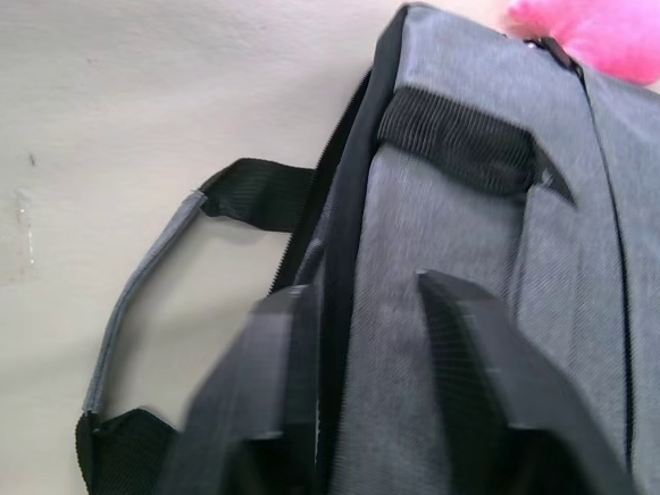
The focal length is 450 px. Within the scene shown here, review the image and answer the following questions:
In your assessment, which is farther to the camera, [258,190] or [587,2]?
[587,2]

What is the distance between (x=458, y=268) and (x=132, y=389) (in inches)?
4.59

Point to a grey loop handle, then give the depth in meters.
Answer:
[147,309], 0.165 meters

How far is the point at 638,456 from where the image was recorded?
106 mm

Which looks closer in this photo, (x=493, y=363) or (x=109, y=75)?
(x=493, y=363)

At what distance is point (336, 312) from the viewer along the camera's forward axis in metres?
0.103

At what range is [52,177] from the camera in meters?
0.186

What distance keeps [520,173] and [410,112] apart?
3.8 centimetres

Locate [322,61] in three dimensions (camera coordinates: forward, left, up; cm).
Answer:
(24.0, 0.5, 9.9)

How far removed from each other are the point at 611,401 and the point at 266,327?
0.302 feet

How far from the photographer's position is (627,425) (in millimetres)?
110

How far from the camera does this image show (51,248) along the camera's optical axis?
17.3 cm

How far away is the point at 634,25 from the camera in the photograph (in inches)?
9.97

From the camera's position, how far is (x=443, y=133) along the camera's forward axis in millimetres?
137

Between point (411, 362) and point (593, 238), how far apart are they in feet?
0.252

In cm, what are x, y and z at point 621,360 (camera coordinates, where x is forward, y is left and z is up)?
(11.7, -7.7, -3.0)

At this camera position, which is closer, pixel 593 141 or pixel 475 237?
pixel 475 237

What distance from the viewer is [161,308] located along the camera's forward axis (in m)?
0.166
